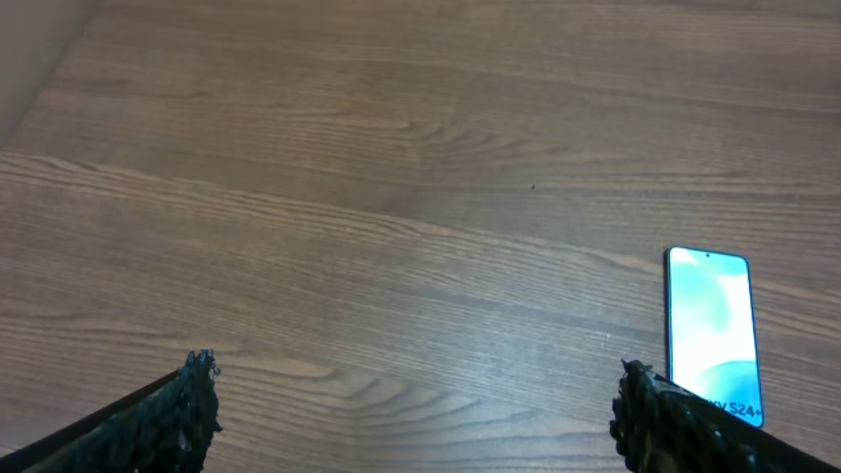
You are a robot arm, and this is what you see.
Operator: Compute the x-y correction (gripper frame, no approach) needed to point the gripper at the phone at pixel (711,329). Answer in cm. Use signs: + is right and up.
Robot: (26.8, -17.6)
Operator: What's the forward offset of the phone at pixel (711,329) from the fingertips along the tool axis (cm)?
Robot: 24.4
